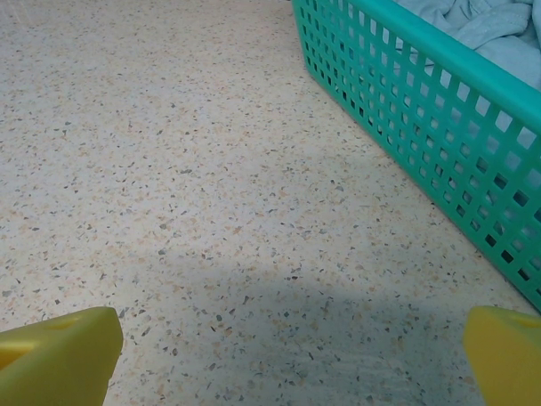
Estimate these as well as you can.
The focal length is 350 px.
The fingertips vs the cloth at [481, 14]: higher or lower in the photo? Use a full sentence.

The fingertips are lower in the photo.

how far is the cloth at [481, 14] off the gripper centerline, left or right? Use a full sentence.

The lateral move that lines the hand up with the cloth at [481, 14] is 148 mm right.

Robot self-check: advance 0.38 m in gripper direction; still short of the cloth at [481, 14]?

no

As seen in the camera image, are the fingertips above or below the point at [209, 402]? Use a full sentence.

The fingertips appear above the point at [209, 402] in the camera image.

